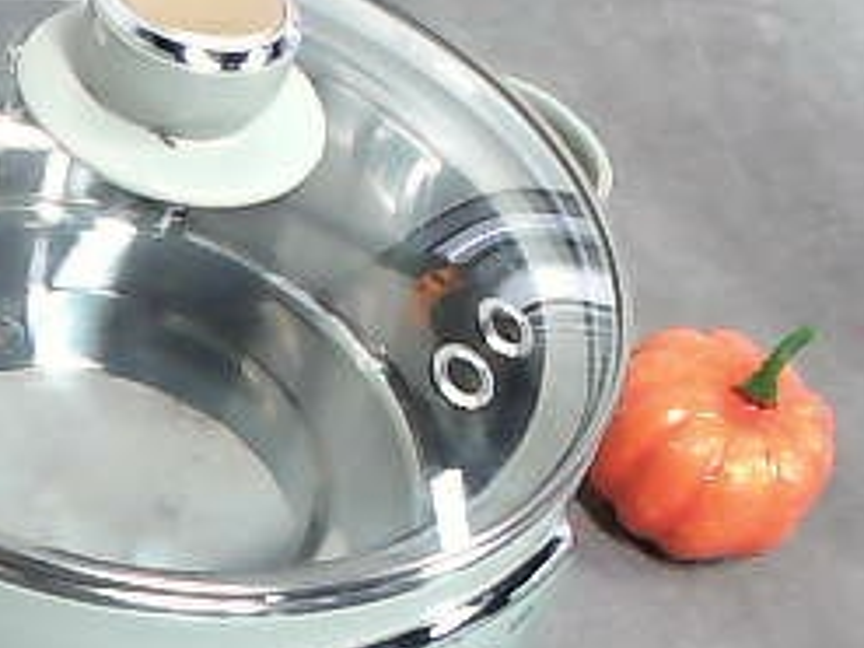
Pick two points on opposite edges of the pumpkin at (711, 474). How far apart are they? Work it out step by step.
Real size ≈ 7.8 cm
Edges: (711, 331), (711, 558)
Apparent size = 558 - 331 = 227 px
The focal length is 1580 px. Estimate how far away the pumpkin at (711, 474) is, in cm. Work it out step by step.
Depth = focal length × real size / apparent size = 1580 × 7.8 / 227 = 54.3 cm
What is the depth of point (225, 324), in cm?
50.6
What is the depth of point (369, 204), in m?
0.47
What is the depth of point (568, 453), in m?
0.38
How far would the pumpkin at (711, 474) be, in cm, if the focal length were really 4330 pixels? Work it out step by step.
Depth = focal length × real size / apparent size = 4330 × 7.8 / 227 = 148.8 cm
